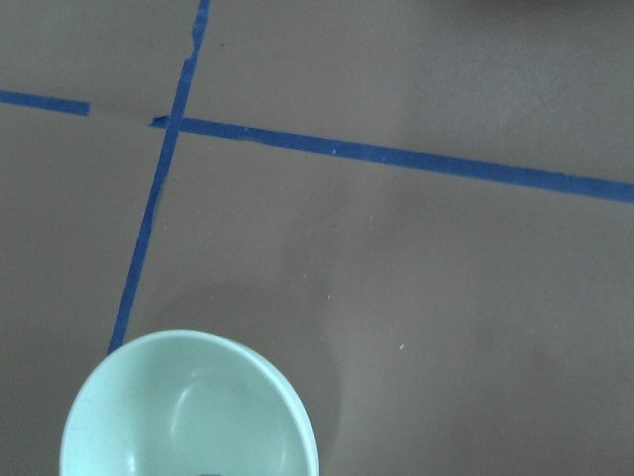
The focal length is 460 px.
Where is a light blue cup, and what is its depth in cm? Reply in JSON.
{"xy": [181, 402], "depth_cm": 27.1}
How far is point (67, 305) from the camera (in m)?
0.312
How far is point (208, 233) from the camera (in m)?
0.291
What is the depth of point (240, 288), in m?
0.280
